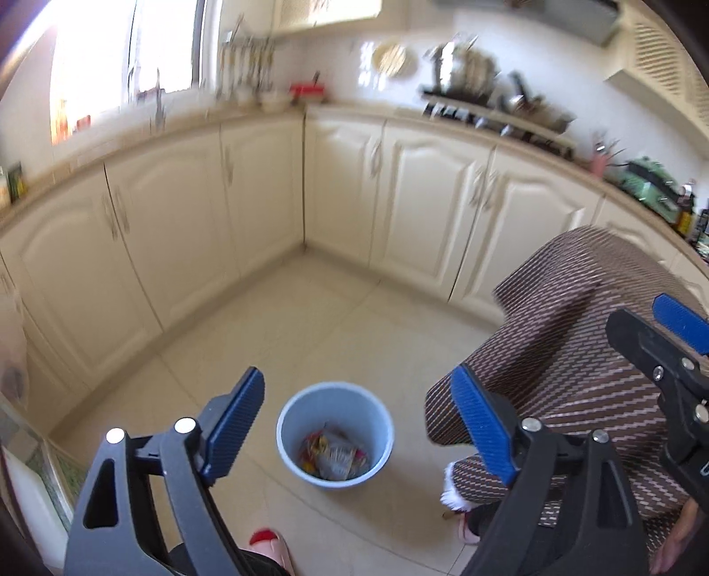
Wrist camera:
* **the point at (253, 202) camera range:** 103 centimetres.
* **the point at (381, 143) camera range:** 92 centimetres.
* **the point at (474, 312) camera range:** 109 centimetres.
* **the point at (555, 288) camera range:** 29 centimetres.
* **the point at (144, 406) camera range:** 70 centimetres.
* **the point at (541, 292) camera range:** 32 centimetres.
